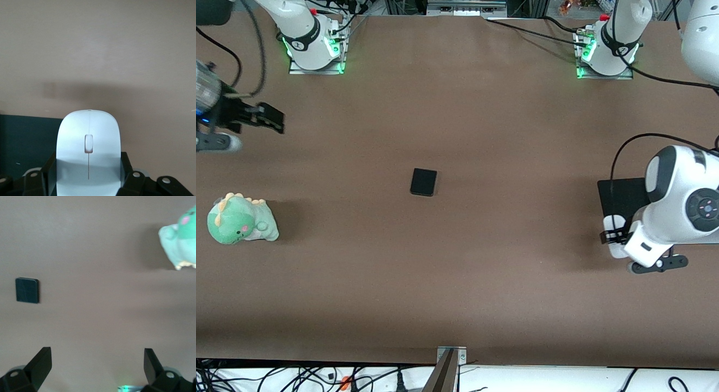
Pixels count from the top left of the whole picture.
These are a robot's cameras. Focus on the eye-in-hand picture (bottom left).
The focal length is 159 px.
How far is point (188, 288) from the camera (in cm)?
51.6
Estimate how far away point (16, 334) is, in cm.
59.0
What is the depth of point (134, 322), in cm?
55.7
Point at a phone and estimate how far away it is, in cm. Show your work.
Pixel: (28, 290)
Opposite edges: (27, 278), (27, 302)
Size in pixels = 302 − 278 = 24 px
Actual size ≈ 8.3 cm
Depth = focal length × actual size ÷ size in pixels = 159 × 8.3 ÷ 24 = 55.0 cm
